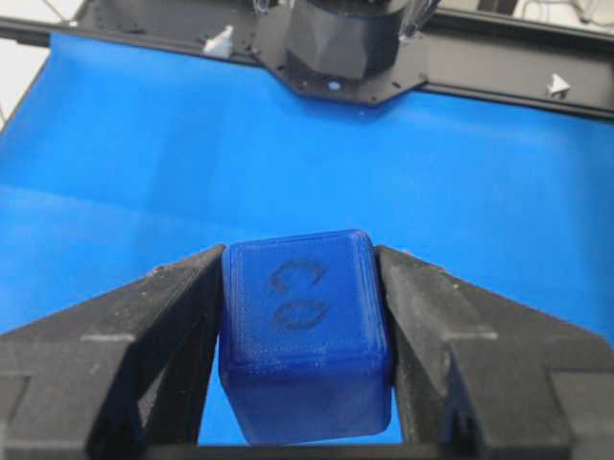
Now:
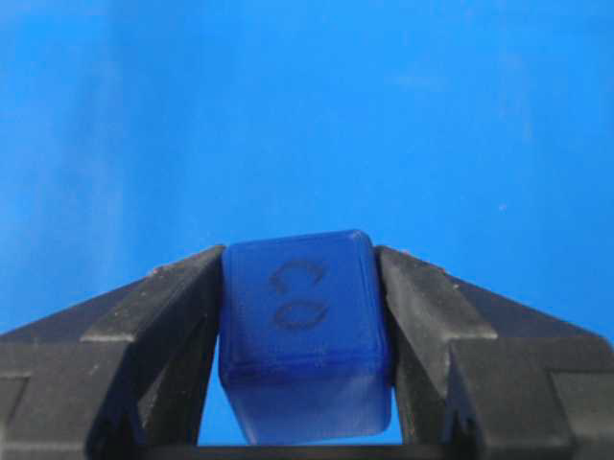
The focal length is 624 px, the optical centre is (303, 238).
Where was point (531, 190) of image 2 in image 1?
hidden
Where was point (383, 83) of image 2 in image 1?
hidden
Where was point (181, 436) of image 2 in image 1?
on the gripper
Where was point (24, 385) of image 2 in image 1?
on the gripper
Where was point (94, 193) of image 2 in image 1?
hidden
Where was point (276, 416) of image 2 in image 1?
moved
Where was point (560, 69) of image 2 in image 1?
hidden
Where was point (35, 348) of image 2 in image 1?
on the gripper
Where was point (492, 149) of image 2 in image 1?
hidden
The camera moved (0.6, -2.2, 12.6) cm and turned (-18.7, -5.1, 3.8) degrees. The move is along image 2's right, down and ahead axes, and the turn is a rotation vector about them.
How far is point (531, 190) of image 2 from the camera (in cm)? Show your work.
Same point in image 1: hidden, so can't triangulate
Estimated depth: about 35.8 cm
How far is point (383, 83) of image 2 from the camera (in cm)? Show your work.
Same point in image 1: hidden, so can't triangulate
Estimated depth: about 38.1 cm
